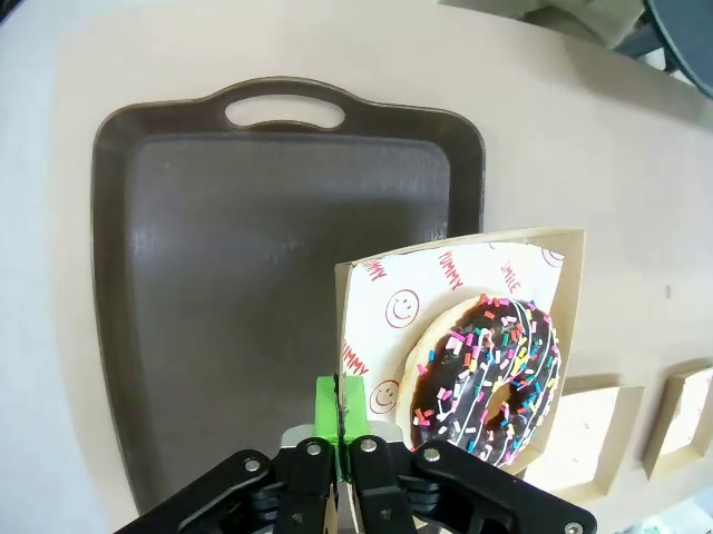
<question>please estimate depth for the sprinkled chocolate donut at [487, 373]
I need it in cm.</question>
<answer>approximately 16.0 centimeters</answer>
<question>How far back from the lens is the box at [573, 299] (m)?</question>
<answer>approximately 0.196 meters</answer>
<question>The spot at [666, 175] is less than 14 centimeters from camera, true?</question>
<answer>nope</answer>
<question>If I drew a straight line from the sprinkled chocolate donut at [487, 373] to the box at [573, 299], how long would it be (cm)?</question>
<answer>approximately 7.8 centimeters</answer>
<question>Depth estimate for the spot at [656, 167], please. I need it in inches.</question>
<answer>approximately 13.0 inches</answer>
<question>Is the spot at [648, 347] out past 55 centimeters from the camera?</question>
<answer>nope</answer>
